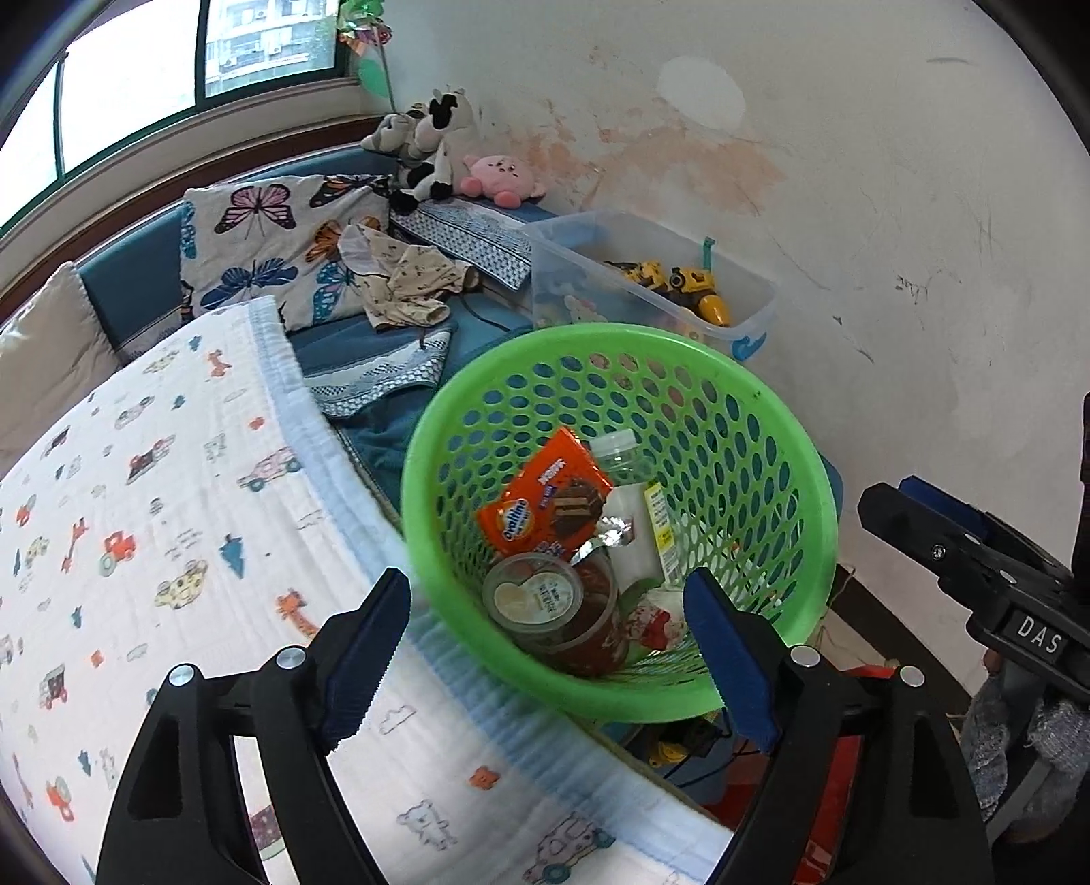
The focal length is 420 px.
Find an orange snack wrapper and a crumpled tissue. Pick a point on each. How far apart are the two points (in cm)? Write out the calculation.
Orange snack wrapper: pixel (537, 496), depth ~ 32.7 cm
Crumpled tissue: pixel (653, 613), depth ~ 31.6 cm
Gap across the image ~ 13.3 cm
Depth gap = 32.7 - 31.6 = 1.1 cm
Total distance = sqrt(gap across the image**2 + depth gap**2) = sqrt(13.3**2 + 1.1**2) = 13.3 cm
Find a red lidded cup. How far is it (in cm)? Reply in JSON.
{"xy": [559, 613], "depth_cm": 26.9}
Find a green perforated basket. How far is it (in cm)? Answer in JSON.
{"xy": [770, 436], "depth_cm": 28.1}
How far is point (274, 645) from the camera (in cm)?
17.6
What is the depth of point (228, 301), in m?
0.734
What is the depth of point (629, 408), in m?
0.359
